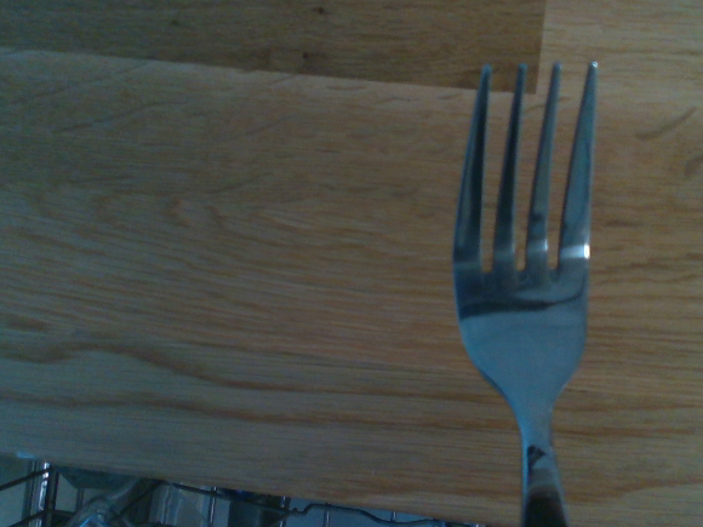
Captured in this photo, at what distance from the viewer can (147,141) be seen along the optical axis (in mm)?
281

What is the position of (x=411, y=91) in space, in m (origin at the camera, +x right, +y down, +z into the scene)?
(0.022, -0.064, 0.271)

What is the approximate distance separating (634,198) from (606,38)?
0.192ft

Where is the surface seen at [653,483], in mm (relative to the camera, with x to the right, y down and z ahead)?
(102, 74, 250)

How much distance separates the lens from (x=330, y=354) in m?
0.268

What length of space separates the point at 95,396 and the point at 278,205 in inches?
3.86

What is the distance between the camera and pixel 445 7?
0.885ft

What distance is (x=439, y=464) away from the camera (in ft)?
0.858

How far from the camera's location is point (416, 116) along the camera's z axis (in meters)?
0.270

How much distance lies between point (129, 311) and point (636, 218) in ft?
0.615

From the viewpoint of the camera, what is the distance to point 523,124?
10.31 inches

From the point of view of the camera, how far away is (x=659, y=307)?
0.255m

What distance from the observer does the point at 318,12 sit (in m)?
0.277

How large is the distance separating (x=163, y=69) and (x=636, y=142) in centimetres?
17.7

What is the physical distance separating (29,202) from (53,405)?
7.7 centimetres

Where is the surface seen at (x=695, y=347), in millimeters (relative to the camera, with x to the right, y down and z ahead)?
(118, 29, 253)

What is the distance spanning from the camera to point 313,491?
0.266 metres

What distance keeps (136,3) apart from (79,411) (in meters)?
0.157
